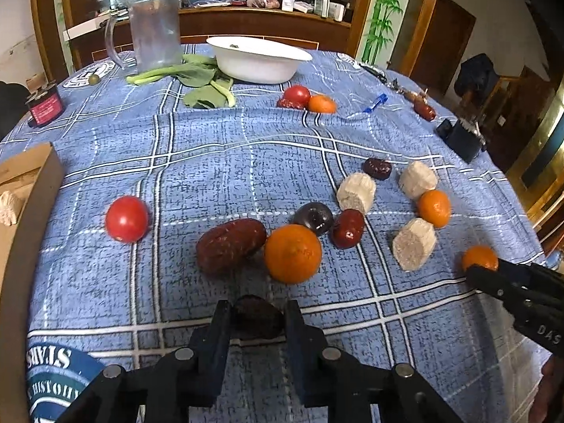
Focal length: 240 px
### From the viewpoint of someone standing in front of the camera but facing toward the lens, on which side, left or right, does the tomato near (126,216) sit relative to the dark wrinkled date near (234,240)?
right

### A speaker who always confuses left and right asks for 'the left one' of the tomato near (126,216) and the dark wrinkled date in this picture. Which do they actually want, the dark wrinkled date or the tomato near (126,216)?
the dark wrinkled date

